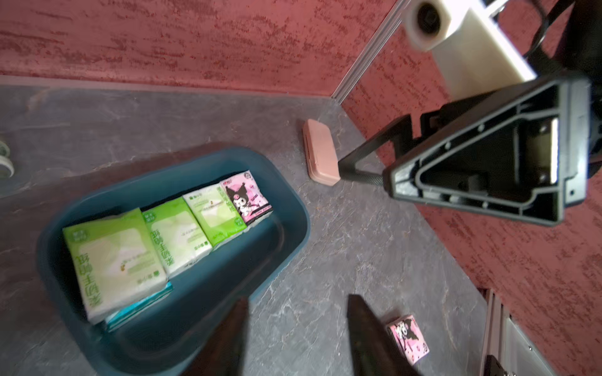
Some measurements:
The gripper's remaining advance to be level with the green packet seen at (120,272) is 6.3 centimetres.
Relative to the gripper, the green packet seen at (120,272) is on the left.
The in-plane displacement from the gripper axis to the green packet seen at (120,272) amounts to 14.6 centimetres left and 4.9 centimetres down.
